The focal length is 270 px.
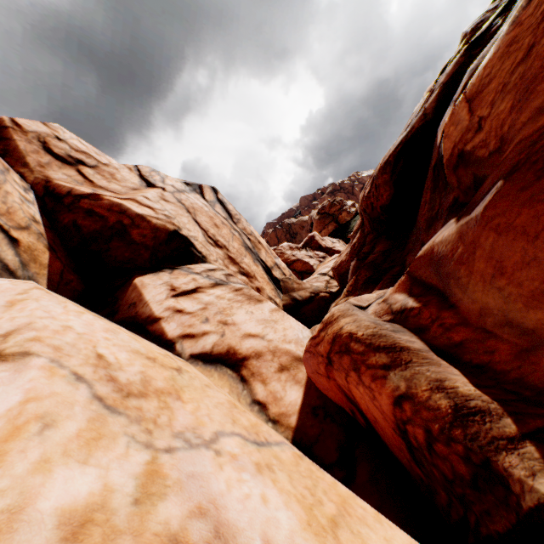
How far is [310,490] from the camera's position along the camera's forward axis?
3131 millimetres

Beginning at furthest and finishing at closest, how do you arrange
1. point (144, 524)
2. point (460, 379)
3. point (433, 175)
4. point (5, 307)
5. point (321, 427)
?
point (433, 175) → point (321, 427) → point (5, 307) → point (460, 379) → point (144, 524)

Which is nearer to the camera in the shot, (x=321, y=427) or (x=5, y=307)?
(x=5, y=307)

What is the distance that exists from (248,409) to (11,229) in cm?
913

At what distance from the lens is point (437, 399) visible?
3588 millimetres

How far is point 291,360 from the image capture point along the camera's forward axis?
7.59m

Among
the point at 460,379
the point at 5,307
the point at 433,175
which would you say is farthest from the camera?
the point at 433,175

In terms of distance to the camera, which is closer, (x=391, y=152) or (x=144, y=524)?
(x=144, y=524)

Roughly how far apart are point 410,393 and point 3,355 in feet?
16.8

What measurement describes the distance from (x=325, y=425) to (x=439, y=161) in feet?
23.0

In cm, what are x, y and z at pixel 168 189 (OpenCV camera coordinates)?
(-586, -465, 1543)

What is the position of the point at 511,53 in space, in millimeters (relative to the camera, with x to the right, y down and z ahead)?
(3759, -3425, 4273)

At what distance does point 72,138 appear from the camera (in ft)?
46.0

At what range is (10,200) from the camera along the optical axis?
8.90m

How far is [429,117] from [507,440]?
9.45 meters

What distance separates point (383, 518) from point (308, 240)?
36.1 metres

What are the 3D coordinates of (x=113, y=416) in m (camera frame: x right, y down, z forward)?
(-1.73, 1.58, 2.98)

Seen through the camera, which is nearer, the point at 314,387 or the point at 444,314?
the point at 444,314

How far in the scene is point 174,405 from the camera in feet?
12.6

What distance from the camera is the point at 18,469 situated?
2008 mm

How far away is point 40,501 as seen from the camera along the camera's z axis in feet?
6.13

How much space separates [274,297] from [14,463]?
52.9 ft

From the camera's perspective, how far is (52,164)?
12102 millimetres
